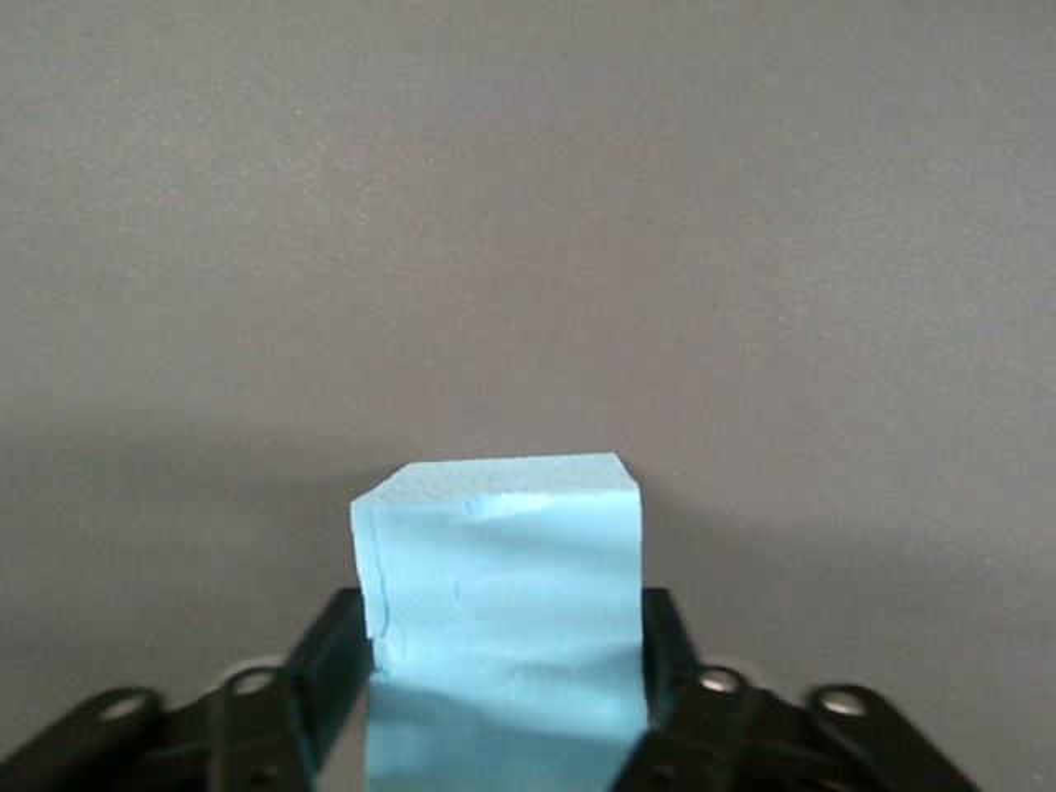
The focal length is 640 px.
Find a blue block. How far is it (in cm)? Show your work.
Location: (500, 565)
Edge pixels: (369, 633), (641, 620)
Size in the image = √((641 − 369)² + (633 − 620)²) = 272 px
Physical size ≈ 5.7 cm
Depth = focal length × physical size / size in the image = 640 × 5.7 / 272 = 13.4 cm
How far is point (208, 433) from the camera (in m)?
0.181
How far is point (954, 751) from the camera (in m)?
0.191
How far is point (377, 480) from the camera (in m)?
0.182
